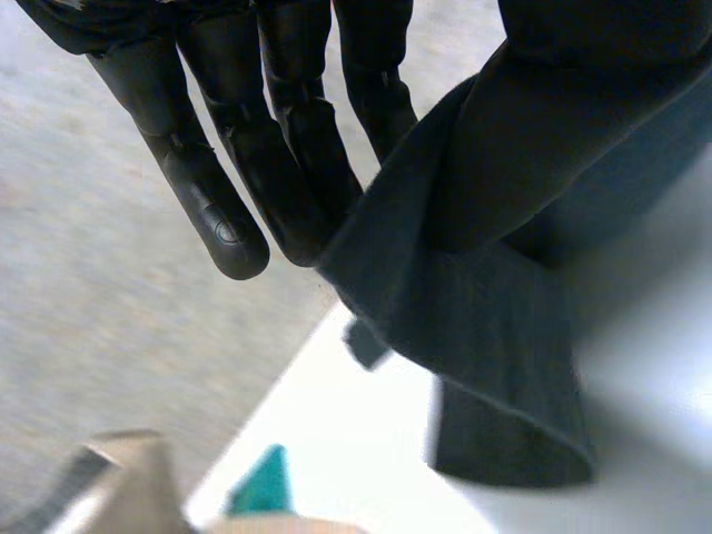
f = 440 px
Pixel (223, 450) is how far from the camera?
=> roughly 0.601 metres
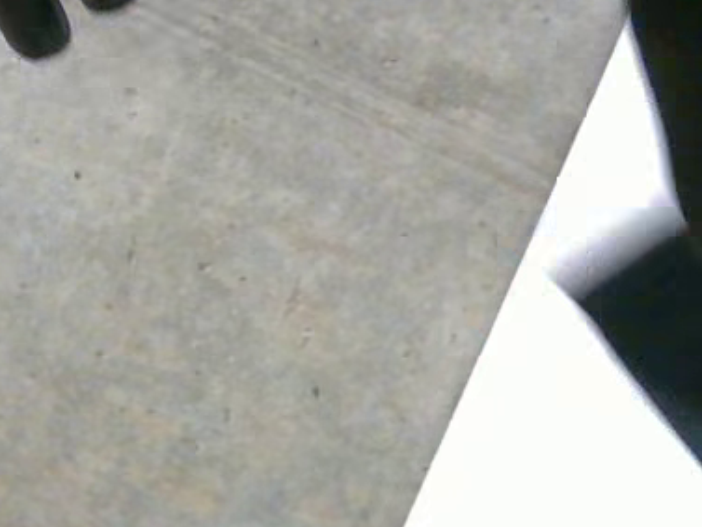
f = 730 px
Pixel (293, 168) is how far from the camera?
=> roughly 0.521 metres
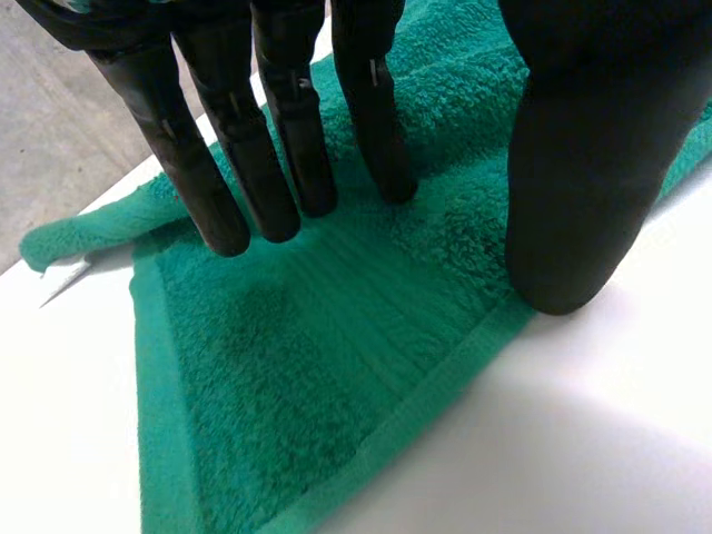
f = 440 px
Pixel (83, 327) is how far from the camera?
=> roughly 0.232 metres
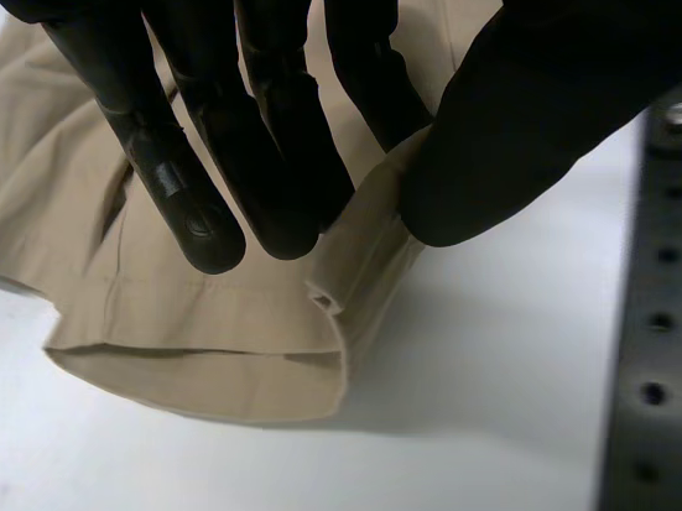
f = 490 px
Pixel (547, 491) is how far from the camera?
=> roughly 0.181 metres
